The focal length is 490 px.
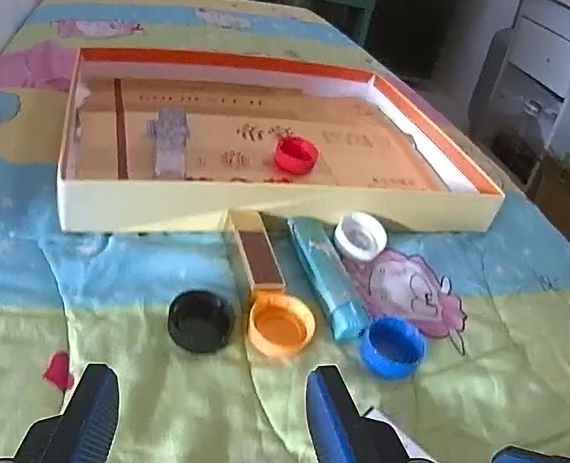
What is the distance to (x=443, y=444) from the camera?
7.93 inches

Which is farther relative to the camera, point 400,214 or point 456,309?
point 400,214

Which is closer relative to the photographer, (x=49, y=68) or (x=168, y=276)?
(x=168, y=276)

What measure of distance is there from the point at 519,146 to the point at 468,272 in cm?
153.6

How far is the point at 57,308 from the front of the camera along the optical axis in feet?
0.686

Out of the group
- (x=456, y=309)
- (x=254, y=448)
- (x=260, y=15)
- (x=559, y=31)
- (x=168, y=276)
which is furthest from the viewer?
(x=559, y=31)

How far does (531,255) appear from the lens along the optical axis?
35.4 centimetres

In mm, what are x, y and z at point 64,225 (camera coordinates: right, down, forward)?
(-118, -4, 247)

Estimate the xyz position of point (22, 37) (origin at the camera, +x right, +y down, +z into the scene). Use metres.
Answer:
(-0.309, -0.241, 0.505)

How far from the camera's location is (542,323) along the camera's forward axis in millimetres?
290

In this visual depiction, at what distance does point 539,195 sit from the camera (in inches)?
56.24

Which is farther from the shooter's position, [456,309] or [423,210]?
[423,210]

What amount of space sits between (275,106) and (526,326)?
284 mm

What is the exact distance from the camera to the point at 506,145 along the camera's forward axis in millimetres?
1668

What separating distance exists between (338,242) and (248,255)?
6.7cm

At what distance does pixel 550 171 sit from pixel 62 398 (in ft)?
5.068

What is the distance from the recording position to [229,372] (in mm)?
209

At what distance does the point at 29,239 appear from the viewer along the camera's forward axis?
0.239 metres

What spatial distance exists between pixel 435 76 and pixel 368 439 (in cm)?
272.0

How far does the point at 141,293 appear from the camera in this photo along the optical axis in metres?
0.229

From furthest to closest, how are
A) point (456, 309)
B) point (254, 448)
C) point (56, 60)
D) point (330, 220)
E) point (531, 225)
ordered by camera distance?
point (56, 60) → point (531, 225) → point (330, 220) → point (456, 309) → point (254, 448)

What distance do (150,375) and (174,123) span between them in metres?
0.187

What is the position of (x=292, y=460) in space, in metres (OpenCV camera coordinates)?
(0.005, 0.090, 0.181)
